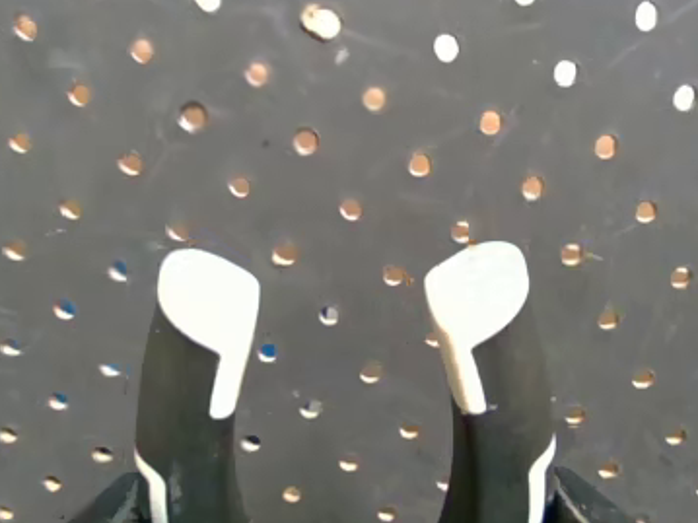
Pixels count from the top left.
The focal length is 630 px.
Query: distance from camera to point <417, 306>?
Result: 0.151m or so.
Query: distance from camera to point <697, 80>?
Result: 0.136m or so.
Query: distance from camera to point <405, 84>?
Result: 0.137m or so.
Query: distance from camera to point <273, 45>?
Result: 0.136m or so.
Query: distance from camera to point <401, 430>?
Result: 0.161m or so.
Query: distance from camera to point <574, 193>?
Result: 0.143m or so.
